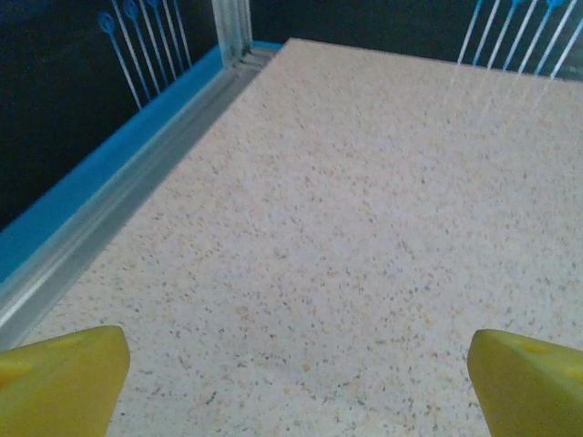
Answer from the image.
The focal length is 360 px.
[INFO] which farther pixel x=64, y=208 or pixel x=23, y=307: pixel x=64, y=208
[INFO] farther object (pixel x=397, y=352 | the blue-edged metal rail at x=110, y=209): the blue-edged metal rail at x=110, y=209
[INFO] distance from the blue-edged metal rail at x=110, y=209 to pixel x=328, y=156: 0.209 m
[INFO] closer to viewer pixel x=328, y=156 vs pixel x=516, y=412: pixel x=516, y=412
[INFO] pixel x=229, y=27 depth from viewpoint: 0.515 m
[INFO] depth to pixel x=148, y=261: 0.264 m
